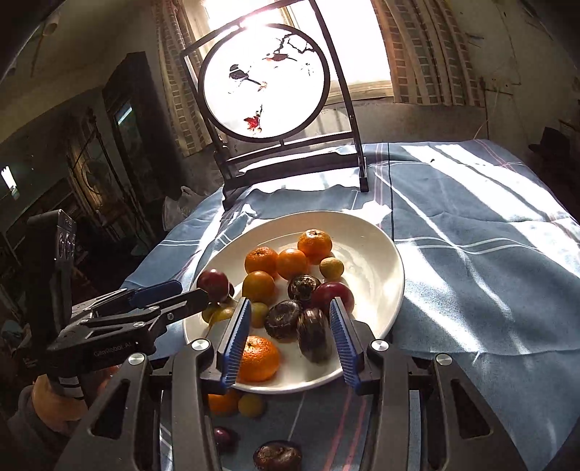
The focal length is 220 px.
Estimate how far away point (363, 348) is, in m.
0.080
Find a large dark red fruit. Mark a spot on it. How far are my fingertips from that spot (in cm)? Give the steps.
Where the fingertips would meet: pixel (293, 308), depth ≈ 12.9 cm
Large dark red fruit: pixel (212, 282), depth ≈ 22.3 cm
Ahead = object depth - fingertip depth = 22.3 - 12.9 = 9.4 cm
Right of the fingertips ≈ -8.4 cm
Down from the fingertips ≈ 0.1 cm
Straight-line distance = √(ahead² + right² + down²) = √(9.4² + (-8.4)² + 0.1²) = 12.6 cm
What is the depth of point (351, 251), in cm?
27.6
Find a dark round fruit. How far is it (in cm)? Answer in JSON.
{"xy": [281, 321], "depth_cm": 20.5}
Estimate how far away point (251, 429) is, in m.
0.145
